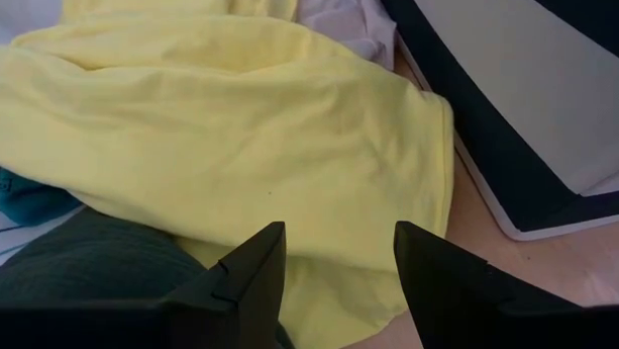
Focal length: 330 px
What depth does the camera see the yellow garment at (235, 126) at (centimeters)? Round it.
22 cm
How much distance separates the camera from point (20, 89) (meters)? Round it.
0.22 m
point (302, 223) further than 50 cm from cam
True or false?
false
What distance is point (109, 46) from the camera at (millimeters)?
239 mm
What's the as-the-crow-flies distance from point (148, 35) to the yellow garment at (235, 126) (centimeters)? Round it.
10 cm
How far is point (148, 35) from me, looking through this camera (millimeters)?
242 mm
